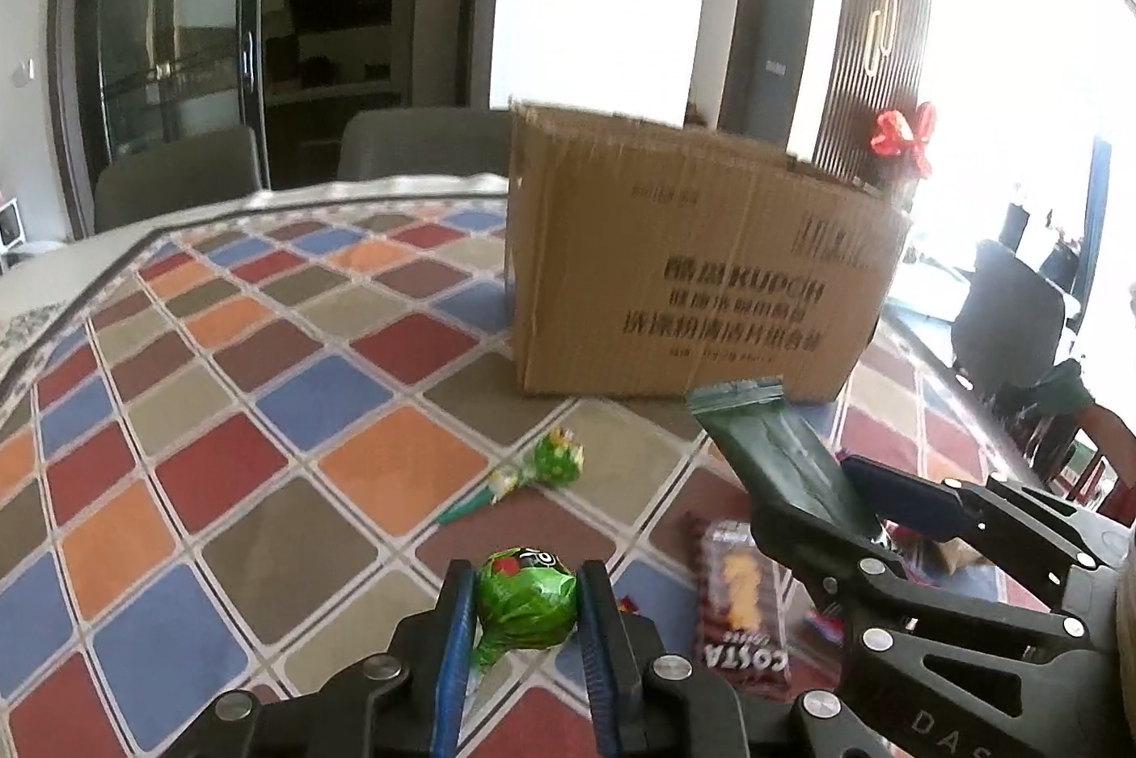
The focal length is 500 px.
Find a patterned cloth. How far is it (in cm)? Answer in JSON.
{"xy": [205, 487], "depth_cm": 22.2}
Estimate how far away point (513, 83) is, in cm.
113.2
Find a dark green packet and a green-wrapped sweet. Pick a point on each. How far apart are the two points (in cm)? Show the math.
Dark green packet: at (771, 447), depth ≈ 15.8 cm
Green-wrapped sweet: at (524, 586), depth ≈ 10.9 cm
Gap across the image ≈ 9.1 cm
Depth gap = 15.8 - 10.9 = 4.9 cm
Distance = √(gap across the image² + depth gap²) = √(9.1² + 4.9²) = 10.3 cm
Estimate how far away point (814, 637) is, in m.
0.185
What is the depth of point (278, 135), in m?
2.523
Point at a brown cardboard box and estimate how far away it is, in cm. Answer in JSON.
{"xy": [673, 261], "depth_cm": 22.7}
